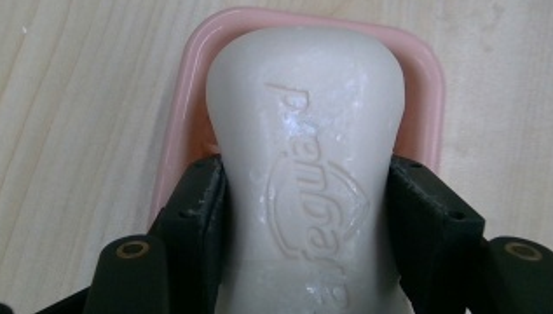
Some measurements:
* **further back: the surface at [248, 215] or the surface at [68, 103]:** The surface at [68, 103]
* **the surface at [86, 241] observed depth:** 14.5 cm
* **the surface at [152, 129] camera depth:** 15.0 cm
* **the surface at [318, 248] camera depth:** 7.3 cm
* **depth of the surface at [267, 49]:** 8.3 cm
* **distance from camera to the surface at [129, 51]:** 15.4 cm
